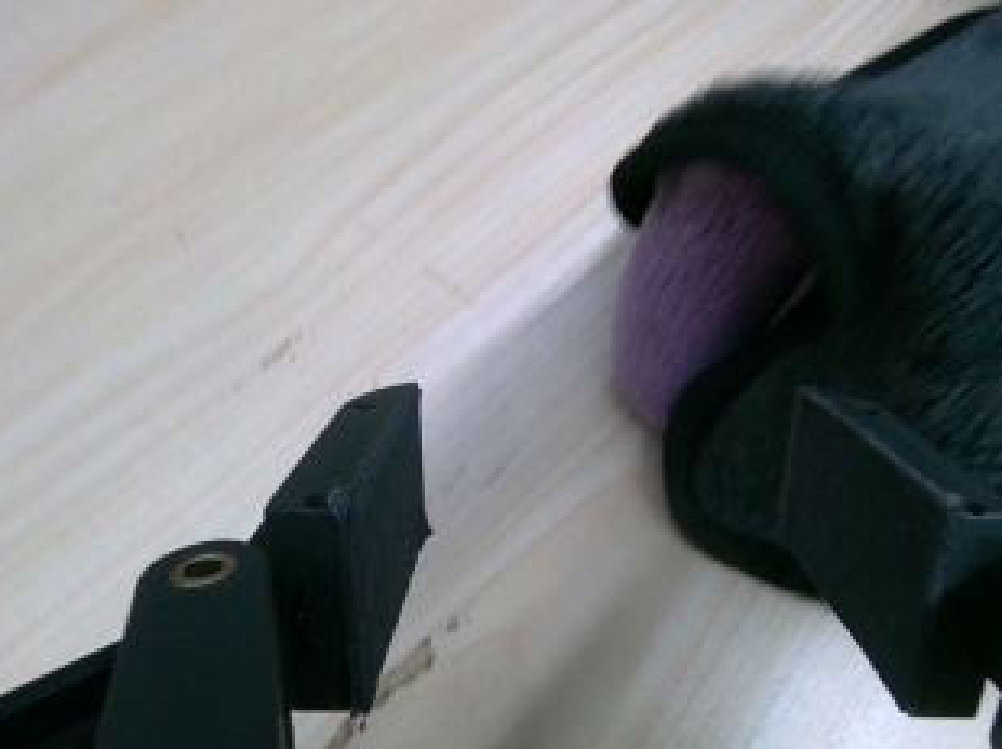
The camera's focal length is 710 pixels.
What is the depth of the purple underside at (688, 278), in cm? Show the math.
Real span ≈ 5.0 cm
Endpoints: (614, 353), (770, 197)
Span in pixels = sqrt((770 - 614)^2 + (353 - 197)^2) = 221 px
Depth = focal length * real span / span in pixels = 710 * 5.0 / 221 = 16.1 cm
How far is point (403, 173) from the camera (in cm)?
21.4
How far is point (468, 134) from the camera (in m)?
0.223
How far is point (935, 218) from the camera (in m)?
0.137
